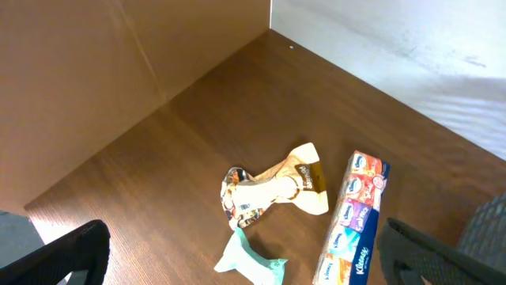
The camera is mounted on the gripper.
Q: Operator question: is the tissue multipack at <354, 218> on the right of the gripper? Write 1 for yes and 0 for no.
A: 1
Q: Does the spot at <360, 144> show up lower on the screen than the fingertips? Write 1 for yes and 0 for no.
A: 0
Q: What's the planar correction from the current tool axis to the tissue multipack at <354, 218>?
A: 0.182 m right / 0.253 m down
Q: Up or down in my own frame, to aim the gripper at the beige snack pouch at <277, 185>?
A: down
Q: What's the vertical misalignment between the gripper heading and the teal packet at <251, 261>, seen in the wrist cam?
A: 0.300 m down
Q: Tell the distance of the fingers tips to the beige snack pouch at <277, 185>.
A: ~0.428 m
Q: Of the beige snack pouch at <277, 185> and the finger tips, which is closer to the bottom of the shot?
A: the finger tips
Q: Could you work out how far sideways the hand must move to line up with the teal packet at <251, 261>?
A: 0.004 m left
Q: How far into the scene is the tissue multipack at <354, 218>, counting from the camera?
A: ~0.463 m
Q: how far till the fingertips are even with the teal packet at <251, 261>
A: ~0.232 m
